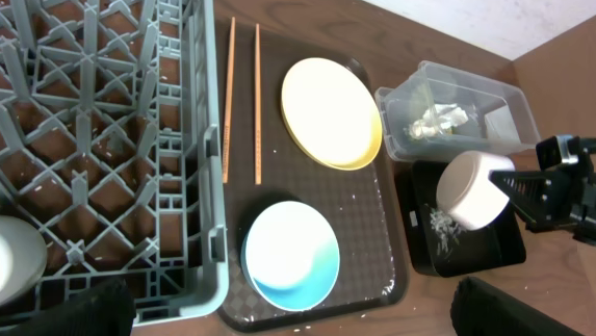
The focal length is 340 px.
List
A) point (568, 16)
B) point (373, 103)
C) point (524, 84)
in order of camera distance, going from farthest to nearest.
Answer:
point (524, 84), point (568, 16), point (373, 103)

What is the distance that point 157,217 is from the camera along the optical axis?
1.118 ft

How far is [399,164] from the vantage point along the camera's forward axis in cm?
58.2

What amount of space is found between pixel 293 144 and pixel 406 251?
0.243 m

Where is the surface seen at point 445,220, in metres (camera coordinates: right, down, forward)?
(0.258, 0.091, 0.595)

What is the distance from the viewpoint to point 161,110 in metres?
0.386

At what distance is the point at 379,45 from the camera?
664 mm

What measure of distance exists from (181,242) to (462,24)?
2.582 feet

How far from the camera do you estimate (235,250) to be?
1.264ft

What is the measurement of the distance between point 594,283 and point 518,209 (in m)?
0.584

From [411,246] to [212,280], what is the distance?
13.98 inches

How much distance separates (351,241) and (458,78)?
36.2cm

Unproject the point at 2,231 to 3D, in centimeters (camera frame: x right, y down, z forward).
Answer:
(-19.5, 4.2, 21.4)

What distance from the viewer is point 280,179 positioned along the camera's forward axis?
0.447 metres

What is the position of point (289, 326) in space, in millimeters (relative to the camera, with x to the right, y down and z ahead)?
(-10, 181, 380)

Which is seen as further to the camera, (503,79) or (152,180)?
(503,79)

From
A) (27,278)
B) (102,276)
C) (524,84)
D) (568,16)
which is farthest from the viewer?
(524,84)

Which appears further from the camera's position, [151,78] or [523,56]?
[523,56]

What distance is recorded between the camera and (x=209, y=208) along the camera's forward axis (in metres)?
0.307

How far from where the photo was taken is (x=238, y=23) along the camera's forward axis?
0.490 meters

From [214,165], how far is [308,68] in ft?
0.930

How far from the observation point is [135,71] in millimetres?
377
